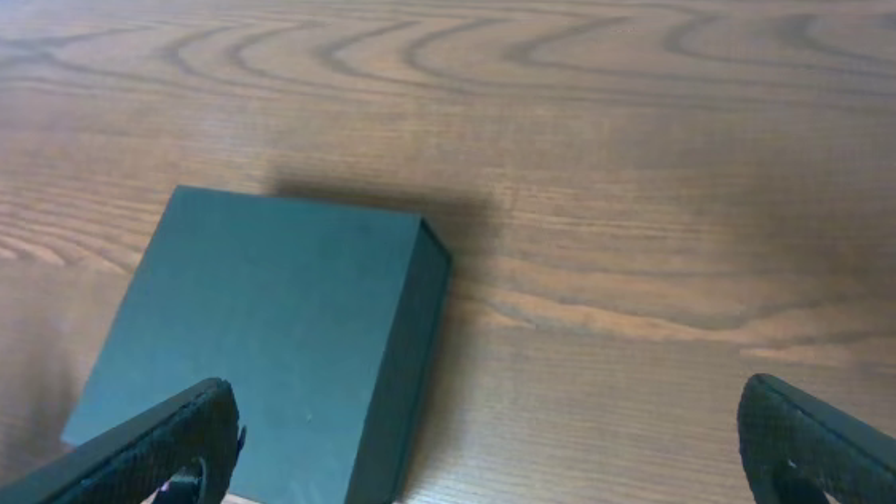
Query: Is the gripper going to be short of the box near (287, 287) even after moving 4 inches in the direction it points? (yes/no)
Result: Yes
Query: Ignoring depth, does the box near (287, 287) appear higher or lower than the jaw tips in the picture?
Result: Higher
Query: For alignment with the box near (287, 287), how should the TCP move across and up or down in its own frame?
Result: Left: 12.5 centimeters / down: 10.1 centimeters
